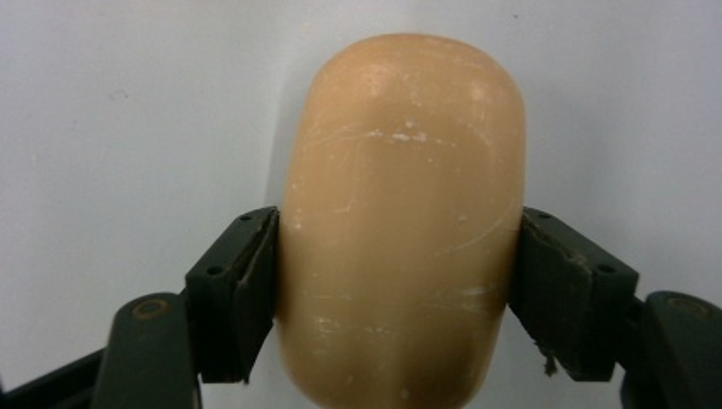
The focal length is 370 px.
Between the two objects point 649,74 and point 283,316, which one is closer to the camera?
point 283,316

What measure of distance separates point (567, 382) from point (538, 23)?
0.106 metres

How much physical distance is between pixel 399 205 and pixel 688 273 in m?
0.102

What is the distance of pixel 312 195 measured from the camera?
83 millimetres

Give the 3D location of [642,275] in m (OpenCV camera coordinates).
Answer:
(0.087, 0.022, 0.114)

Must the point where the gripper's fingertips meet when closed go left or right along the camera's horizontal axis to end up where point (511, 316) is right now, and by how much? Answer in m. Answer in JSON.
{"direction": "right", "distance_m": 0.035}

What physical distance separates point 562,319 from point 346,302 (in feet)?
0.144

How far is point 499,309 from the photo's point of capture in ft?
0.279

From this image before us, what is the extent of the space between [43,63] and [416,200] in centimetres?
12.4

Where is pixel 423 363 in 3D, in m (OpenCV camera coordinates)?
(0.013, 0.034, 0.078)

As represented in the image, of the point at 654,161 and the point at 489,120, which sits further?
the point at 654,161

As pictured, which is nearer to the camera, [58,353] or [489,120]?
[489,120]

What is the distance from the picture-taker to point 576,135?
112 millimetres

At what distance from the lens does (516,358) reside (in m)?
0.116

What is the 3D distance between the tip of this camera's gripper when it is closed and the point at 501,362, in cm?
5.5

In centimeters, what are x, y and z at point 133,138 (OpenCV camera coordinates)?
(-7.1, -2.1, 11.5)

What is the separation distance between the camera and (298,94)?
0.113 m

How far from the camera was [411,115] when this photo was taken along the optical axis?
0.252ft

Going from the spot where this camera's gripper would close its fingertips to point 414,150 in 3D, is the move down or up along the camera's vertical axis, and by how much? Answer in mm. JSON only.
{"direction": "up", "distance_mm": 19}

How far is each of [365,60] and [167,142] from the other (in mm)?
71

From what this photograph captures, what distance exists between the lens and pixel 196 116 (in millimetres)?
114

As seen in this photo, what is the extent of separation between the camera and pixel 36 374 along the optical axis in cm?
12.0

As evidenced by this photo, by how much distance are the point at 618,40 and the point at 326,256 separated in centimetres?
10.8

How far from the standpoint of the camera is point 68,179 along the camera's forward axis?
0.116m

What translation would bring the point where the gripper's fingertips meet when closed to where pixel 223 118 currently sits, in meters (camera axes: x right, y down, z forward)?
(-0.052, -0.034, 0.000)
